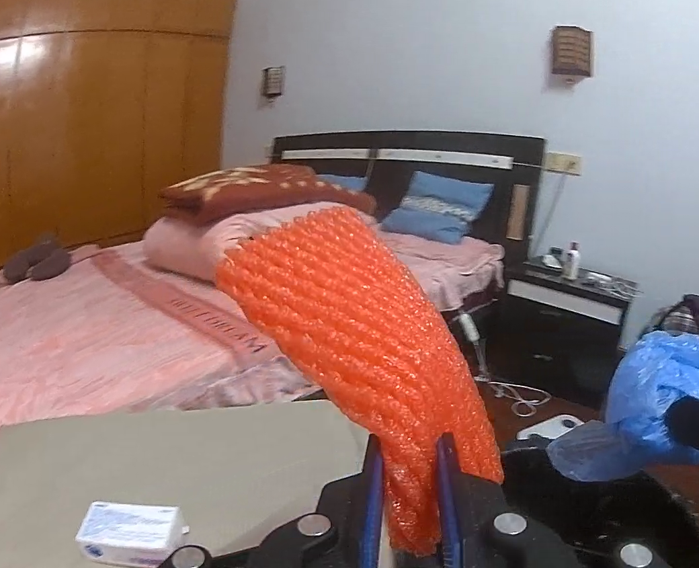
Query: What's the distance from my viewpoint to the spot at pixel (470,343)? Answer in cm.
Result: 148
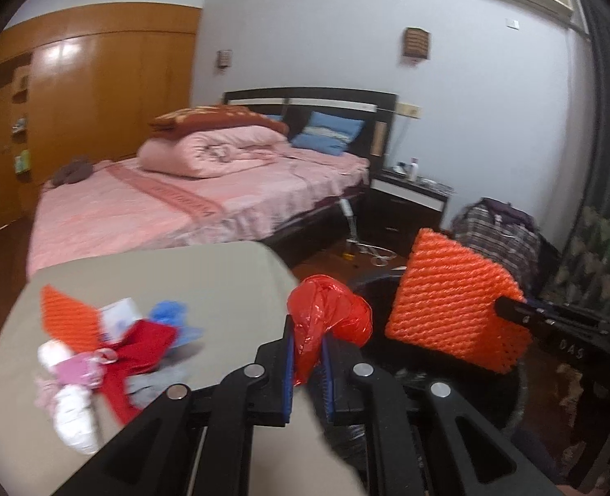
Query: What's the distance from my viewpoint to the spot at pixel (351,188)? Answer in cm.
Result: 155
